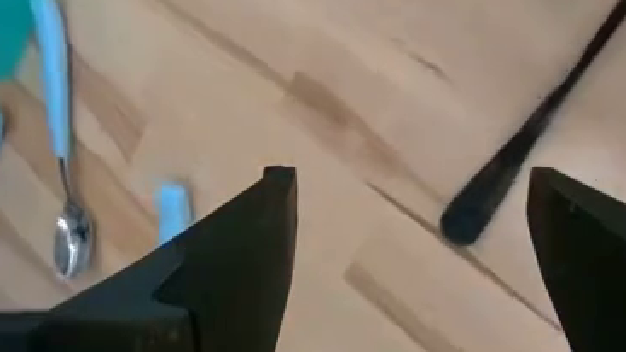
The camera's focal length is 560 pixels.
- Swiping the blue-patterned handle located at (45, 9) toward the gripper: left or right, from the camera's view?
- Right.
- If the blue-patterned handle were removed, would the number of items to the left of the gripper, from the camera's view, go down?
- Yes.
